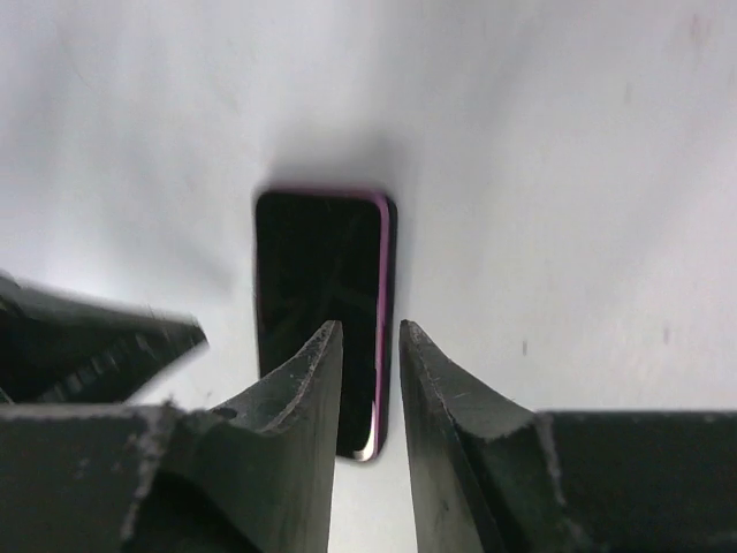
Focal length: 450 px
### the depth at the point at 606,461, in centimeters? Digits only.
3.3

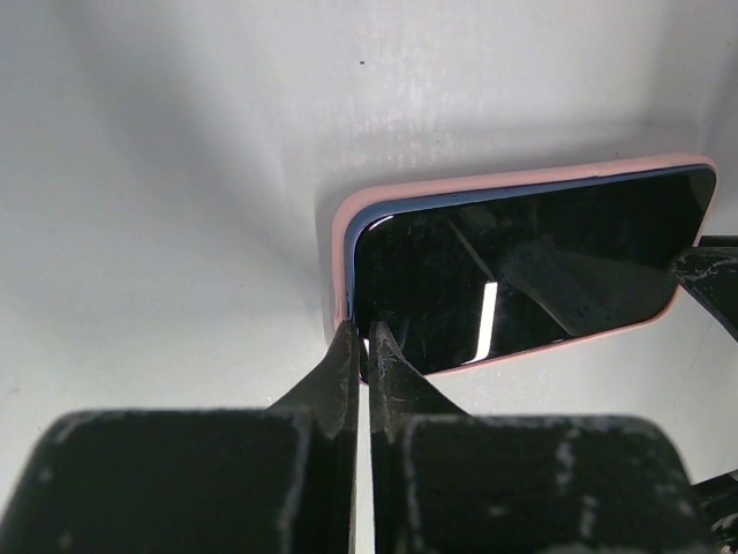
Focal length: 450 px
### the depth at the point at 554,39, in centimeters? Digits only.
13.5

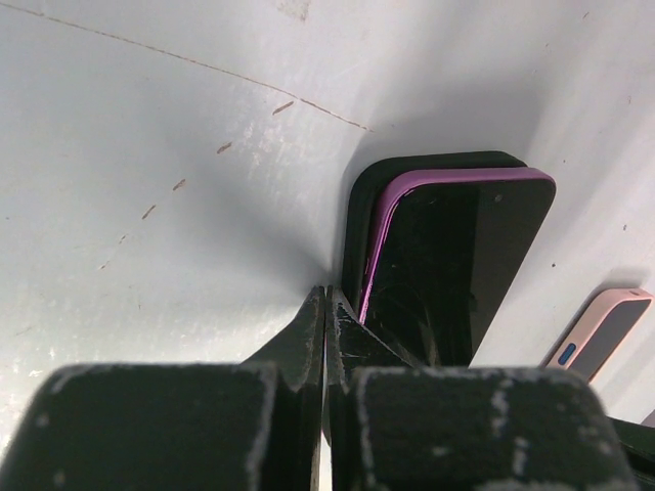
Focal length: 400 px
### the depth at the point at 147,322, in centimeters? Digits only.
12.6

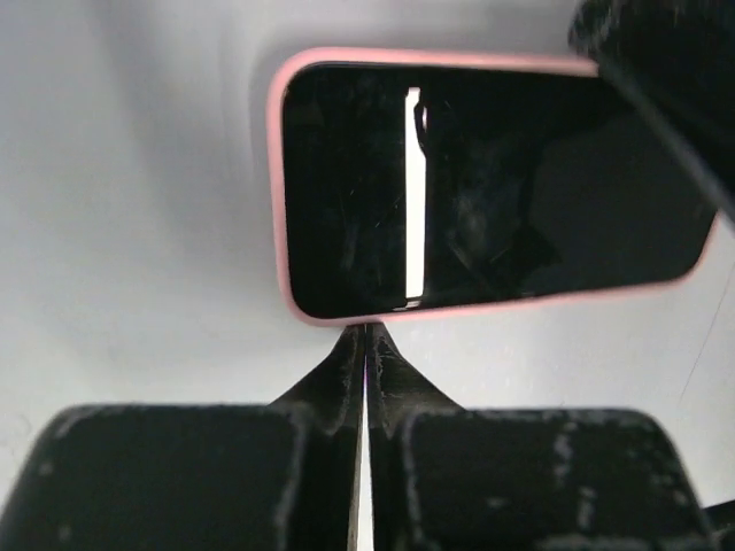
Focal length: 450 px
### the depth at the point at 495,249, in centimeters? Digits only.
14.6

